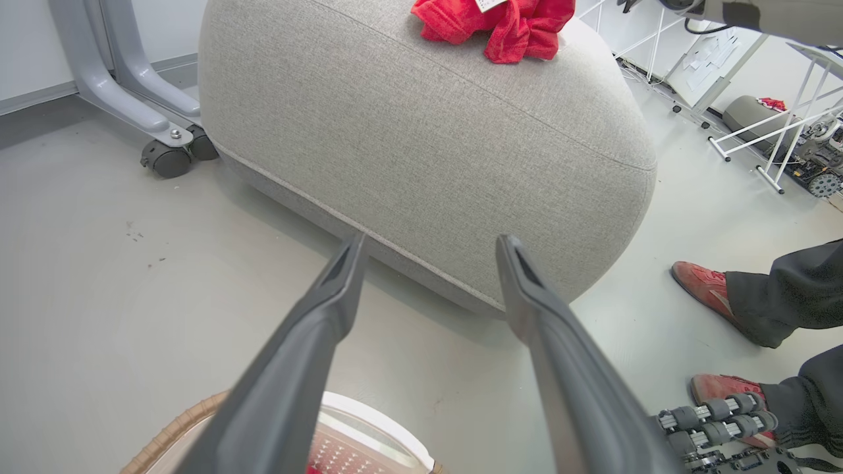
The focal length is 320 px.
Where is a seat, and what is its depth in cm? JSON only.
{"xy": [422, 131], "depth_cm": 31.1}
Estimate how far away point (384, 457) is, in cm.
24.5
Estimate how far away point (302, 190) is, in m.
0.41
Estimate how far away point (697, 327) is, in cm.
69.6
